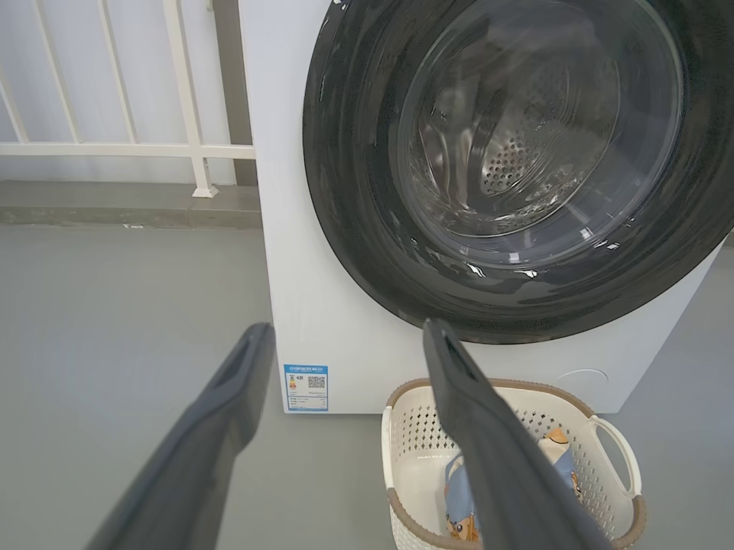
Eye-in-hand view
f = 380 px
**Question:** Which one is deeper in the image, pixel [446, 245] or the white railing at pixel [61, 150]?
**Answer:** The white railing at pixel [61, 150].

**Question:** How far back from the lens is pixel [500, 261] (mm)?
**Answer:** 483 millimetres.

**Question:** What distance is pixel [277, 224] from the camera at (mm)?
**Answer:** 431 millimetres.

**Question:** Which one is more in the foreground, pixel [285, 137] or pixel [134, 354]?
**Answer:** Pixel [285, 137].

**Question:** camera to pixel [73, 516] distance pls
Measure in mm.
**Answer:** 479 millimetres.

